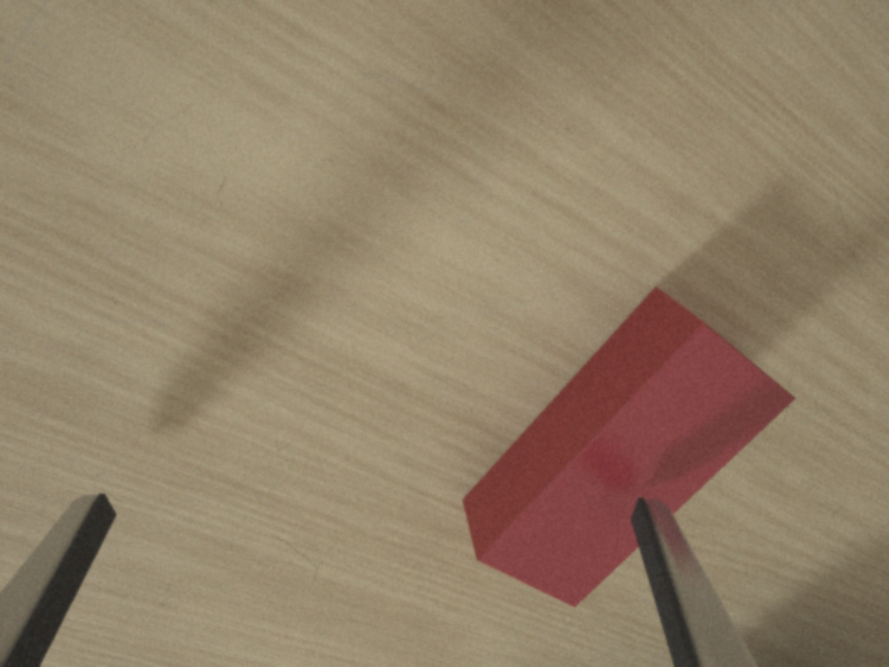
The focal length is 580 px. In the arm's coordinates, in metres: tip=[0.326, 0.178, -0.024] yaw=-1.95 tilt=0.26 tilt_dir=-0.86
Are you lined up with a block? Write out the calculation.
Block: pixel (618, 449)
Where the gripper would land: (372, 451)
Error right in the image ≈ 0.042 m
Error up in the image ≈ 0.010 m
Image right, in the arm's axes = (cos(yaw), sin(yaw)) = (cos(-1.95), sin(-1.95)) = (-0.370, -0.929)
Image up, in the arm's axes = (-sin(yaw), cos(yaw)) = (0.929, -0.370)
Move = error right × image right + error up × image up = 0.042 × (-0.370, -0.929) + 0.010 × (0.929, -0.370) = (-0.006, -0.043) m
New position = tip + move = (0.326, 0.178) + (-0.006, -0.043) = (0.320, 0.135) m
Length of the move = √((-0.006)² + (-0.043)²) = 0.043 m
Lined up (within 0.02 m)? 0.043 ≥ 0.02, so no
